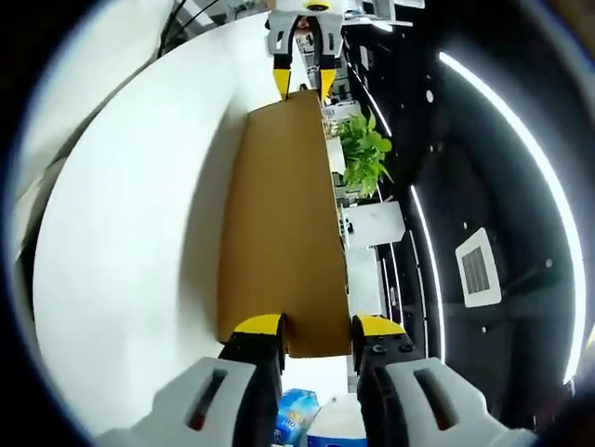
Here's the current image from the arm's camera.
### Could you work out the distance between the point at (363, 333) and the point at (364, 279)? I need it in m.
1.20 metres

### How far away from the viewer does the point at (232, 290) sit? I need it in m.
0.13 metres

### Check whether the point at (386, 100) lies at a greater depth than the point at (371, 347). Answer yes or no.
yes

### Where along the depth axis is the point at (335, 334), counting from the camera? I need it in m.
0.10 metres

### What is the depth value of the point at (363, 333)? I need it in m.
0.09 metres

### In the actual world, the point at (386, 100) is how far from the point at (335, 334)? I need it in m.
5.45 metres

